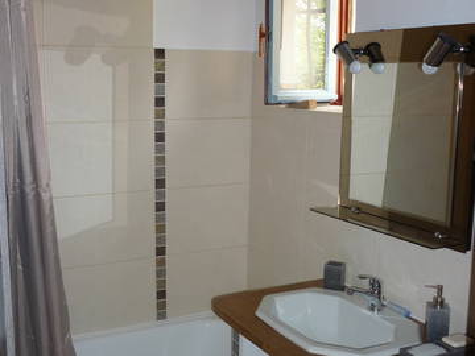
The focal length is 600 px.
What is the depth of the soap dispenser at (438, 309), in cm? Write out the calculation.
Opposite edges: (438, 284), (436, 341)
True span ~ 16.2 cm
Span in pixels = sqrt((438 - 436)**2 + (341 - 284)**2) = 57 px
Distance from the camera = focal length * true span / span in pixels = 600 * 16.2 / 57 = 170.5 cm
